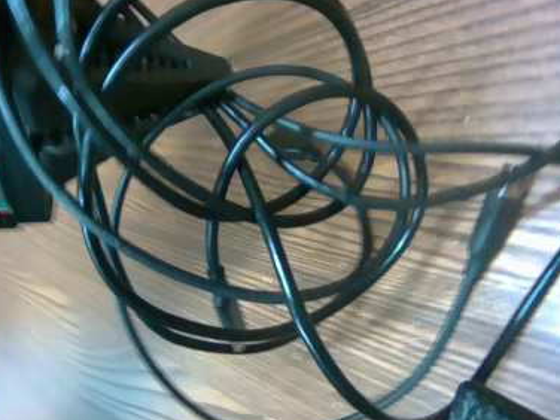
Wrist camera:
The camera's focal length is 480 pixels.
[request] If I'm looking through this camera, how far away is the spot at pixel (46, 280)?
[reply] About 503 mm.
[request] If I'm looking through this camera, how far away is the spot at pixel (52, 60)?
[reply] About 130 mm.
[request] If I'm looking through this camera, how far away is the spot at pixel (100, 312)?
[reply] About 418 mm.
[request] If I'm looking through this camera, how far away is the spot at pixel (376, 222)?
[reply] About 252 mm.
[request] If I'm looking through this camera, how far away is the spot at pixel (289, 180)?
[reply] About 292 mm.
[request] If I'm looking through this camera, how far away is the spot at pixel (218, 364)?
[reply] About 310 mm.
